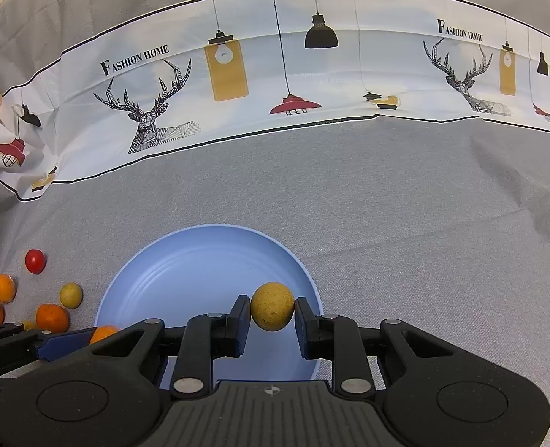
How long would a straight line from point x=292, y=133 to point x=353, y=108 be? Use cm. About 11.1 cm
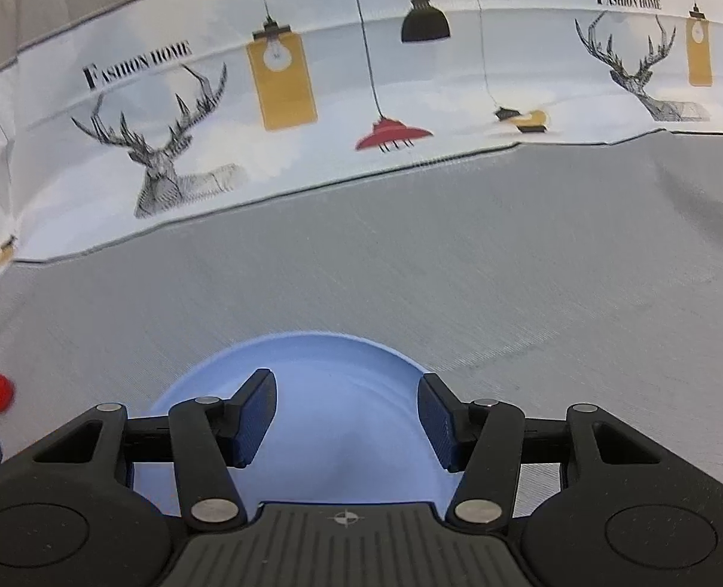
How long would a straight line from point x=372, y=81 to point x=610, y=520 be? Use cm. About 49.9 cm
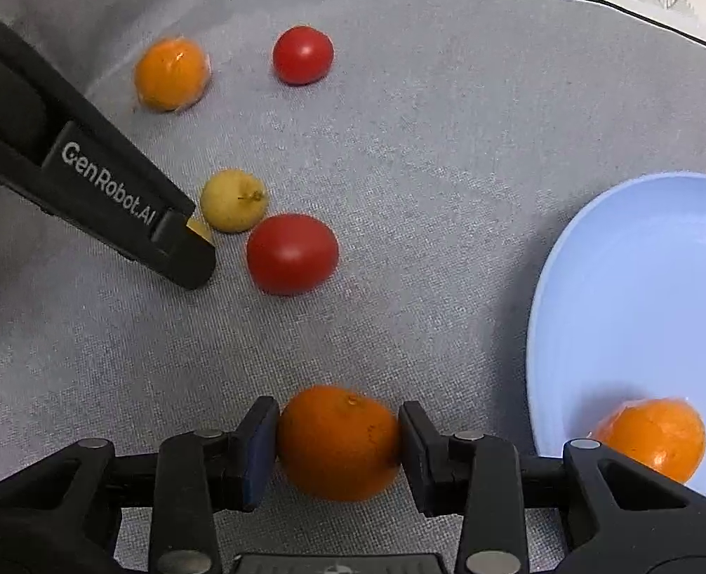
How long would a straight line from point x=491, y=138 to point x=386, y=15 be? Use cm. About 12.1 cm
